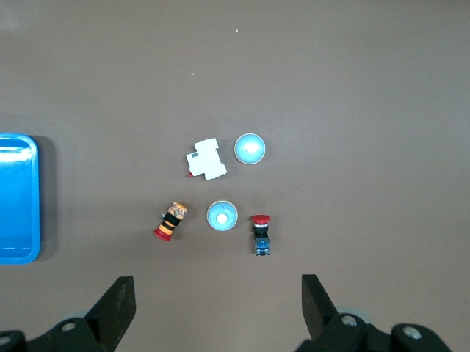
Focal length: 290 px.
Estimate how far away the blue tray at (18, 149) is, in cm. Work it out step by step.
Real size ≈ 25.9 cm
Edge pixels: (19, 134), (19, 263)
Size in pixels = 263 - 134 = 129 px
Distance from the camera = focal length * real size / size in pixels = 290 * 25.9 / 129 = 58.2 cm
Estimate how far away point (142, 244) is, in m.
0.60
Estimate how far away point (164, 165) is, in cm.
59.4
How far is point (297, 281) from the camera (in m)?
0.62
